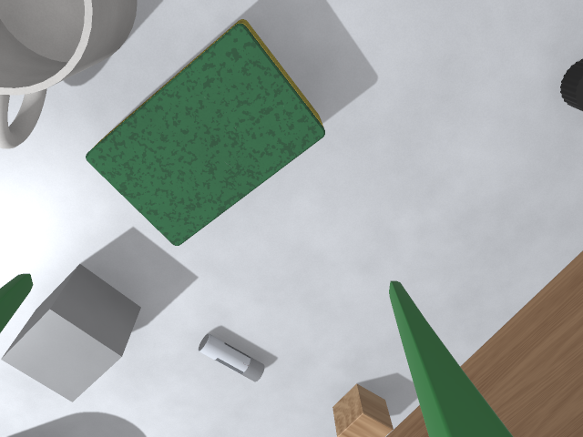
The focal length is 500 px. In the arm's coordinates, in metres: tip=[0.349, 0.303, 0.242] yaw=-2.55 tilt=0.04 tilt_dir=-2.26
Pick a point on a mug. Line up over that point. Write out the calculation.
Mug: pixel (49, 47)
Spot straight below the gripper: (241, 121)
Error right in the picture ≈ -0.106 m
Error up in the picture ≈ 0.032 m
Picture right, in the arm's axes = (cos(yaw), sin(yaw)) = (cos(-2.55), sin(-2.55)) = (-0.830, -0.558)
Picture up, in the arm's axes = (-sin(yaw), cos(yaw)) = (0.558, -0.830)
Move = error right × picture right + error up × picture up = -0.106 × (-0.830, -0.558) + 0.032 × (0.558, -0.830) = (0.106, 0.033) m
New position = tip + move = (0.349, 0.303) + (0.106, 0.033) = (0.455, 0.336) m
Distance to move = √(0.106² + 0.033²) = 0.111 m
Lined up before moving (within 0.02 m)? 0.111 ≥ 0.02, so no
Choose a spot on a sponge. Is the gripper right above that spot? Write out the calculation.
Sponge: pixel (209, 136)
Spot straight below the gripper: (241, 121)
Error right in the picture ≈ -0.018 m
Error up in the picture ≈ -0.009 m
Picture right, in the arm's axes = (cos(yaw), sin(yaw)) = (cos(-2.55), sin(-2.55)) = (-0.830, -0.558)
Picture up, in the arm's axes = (-sin(yaw), cos(yaw)) = (0.558, -0.830)
Move = error right × picture right + error up × picture up = -0.018 × (-0.830, -0.558) + (-0.009) × (0.558, -0.830) = (0.010, 0.018) m
New position = tip + move = (0.349, 0.303) + (0.010, 0.018) = (0.359, 0.321) m
Distance to move = √(0.010² + 0.018²) = 0.021 m
Lined up (within 0.02 m)? 0.021 ≥ 0.02, so no
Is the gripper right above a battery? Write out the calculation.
Battery: pixel (231, 358)
Spot straight below the gripper: (241, 121)
Error right in the picture ≈ -0.012 m
Error up in the picture ≈ -0.180 m
Picture right, in the arm's axes = (cos(yaw), sin(yaw)) = (cos(-2.55), sin(-2.55)) = (-0.830, -0.558)
Picture up, in the arm's axes = (-sin(yaw), cos(yaw)) = (0.558, -0.830)
Move = error right × picture right + error up × picture up = -0.012 × (-0.830, -0.558) + (-0.180) × (0.558, -0.830) = (-0.090, 0.156) m
New position = tip + move = (0.349, 0.303) + (-0.090, 0.156) = (0.259, 0.459) m
Distance to move = √((-0.090)² + 0.156²) = 0.180 m
Lined up (within 0.02 m)? 0.180 ≥ 0.02, so no
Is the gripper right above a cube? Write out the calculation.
Cube: pixel (74, 334)
Spot straight below the gripper: (241, 121)
Error right in the picture ≈ -0.102 m
Error up in the picture ≈ -0.127 m
Picture right, in the arm's axes = (cos(yaw), sin(yaw)) = (cos(-2.55), sin(-2.55)) = (-0.830, -0.558)
Picture up, in the arm's axes = (-sin(yaw), cos(yaw)) = (0.558, -0.830)
Move = error right × picture right + error up × picture up = -0.102 × (-0.830, -0.558) + (-0.127) × (0.558, -0.830) = (0.014, 0.162) m
New position = tip + move = (0.349, 0.303) + (0.014, 0.162) = (0.363, 0.465) m
Distance to move = √(0.014² + 0.162²) = 0.163 m
Lined up (within 0.02 m)? 0.163 ≥ 0.02, so no
